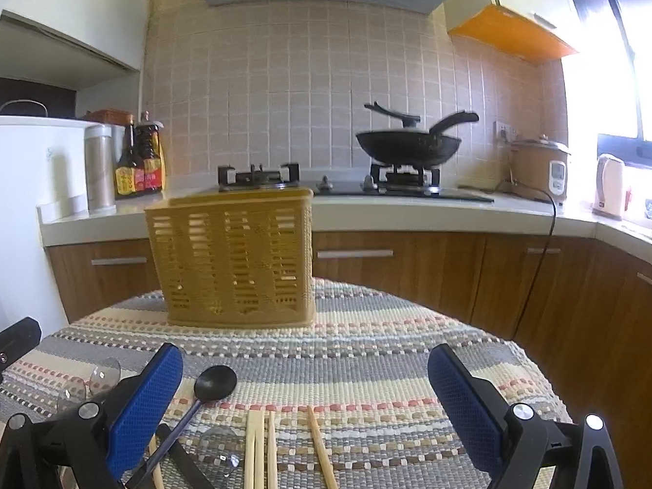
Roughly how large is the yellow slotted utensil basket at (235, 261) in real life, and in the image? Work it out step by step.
Real size ≈ 15.8 cm
Edges: (228, 192), (234, 326)
Size in the image = √((234 - 228)² + (326 - 192)²) = 134 px
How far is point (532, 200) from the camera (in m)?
0.80
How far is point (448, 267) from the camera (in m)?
0.57
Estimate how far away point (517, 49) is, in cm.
80.3
